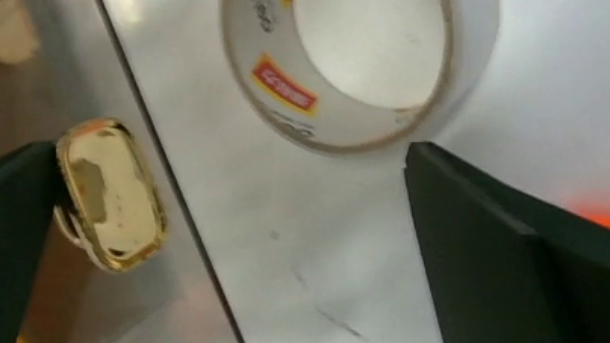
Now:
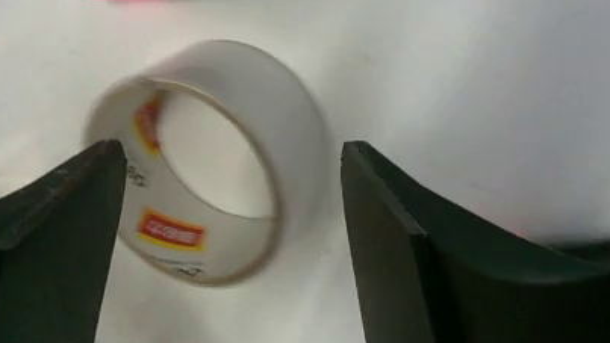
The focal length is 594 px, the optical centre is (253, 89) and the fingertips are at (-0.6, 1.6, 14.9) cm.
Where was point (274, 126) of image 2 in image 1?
out of view
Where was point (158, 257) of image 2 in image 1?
[269, 107]
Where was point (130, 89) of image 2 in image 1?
out of view
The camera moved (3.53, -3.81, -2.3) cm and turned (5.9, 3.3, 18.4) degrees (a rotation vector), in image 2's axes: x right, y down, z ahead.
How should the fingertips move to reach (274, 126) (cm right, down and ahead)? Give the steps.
In image 1: out of view, so can't triangulate
Depth by eye ≈ 19.8 cm
Right of the camera = (x - centre x) × depth / focal length = (274 - 253) × 19.8 / 594 = 0.7 cm
Down from the camera = (y - centre y) × depth / focal length = (126 - 89) × 19.8 / 594 = 1.2 cm
Offset = (right, down, depth) - fingertips = (0.7, 1.2, 19.8) - (-0.6, 1.6, 14.9) = (1.3, -0.4, 4.9) cm
Between the fingers? no
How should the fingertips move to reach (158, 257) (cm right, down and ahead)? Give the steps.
In image 1: (269, 107)
Lens distortion: small
With the camera's turn undone = (269, 107) rotated by (-5.9, -3.3, -18.4) degrees = (250, 167)
Parallax in x = 250 - 158 = 92 px
Pixels from centre = 250 - 253 = -3 px
Depth = (focal length × move right - pixels from centre × move ahead) / parallax = (594 × 3.53 - (-3) × (-2.3)) / 92 = (2096.82 - 6.9) / 92 = 2089.92 / 92 = 22.7 cm
Right of the camera = (x - centre x) × depth / focal length = (158 - 253) × 22.7 / 594 = -3.6 cm
Down from the camera = (y - centre y) × depth / focal length = (257 - 89) × 22.7 / 594 = 6.4 cm
Offset = (right, down, depth) - fingertips = (-3.6, 6.4, 22.7) - (-0.6, 1.6, 14.9) = (-3.0, 4.8, 7.8) cm
Between the fingers? no
